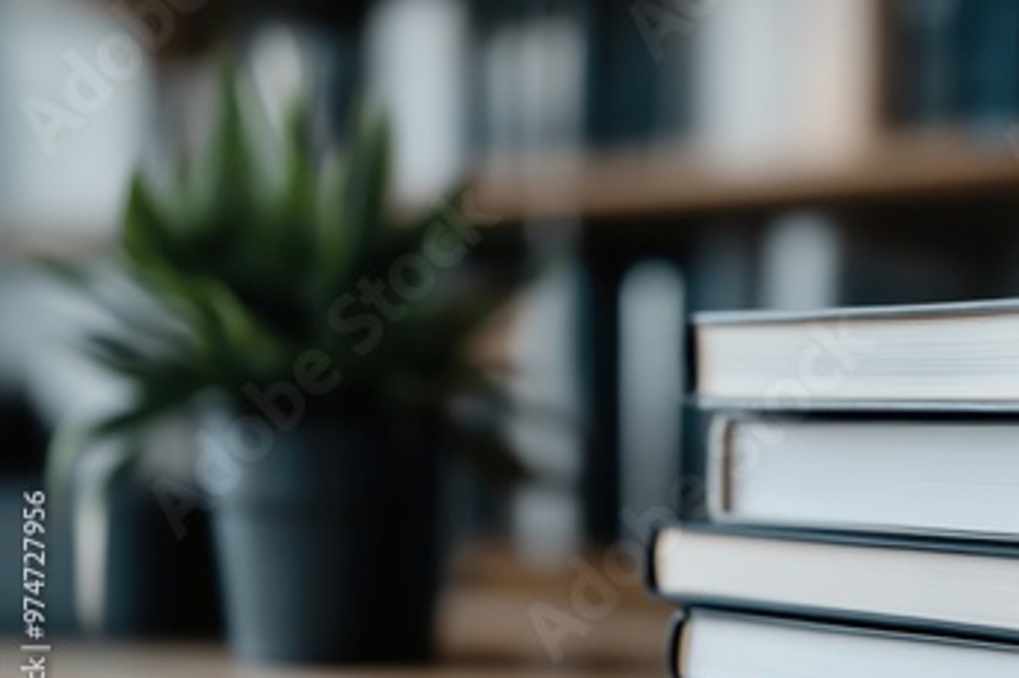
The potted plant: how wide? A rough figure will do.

0.2 meters.

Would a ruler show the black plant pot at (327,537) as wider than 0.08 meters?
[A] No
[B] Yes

B

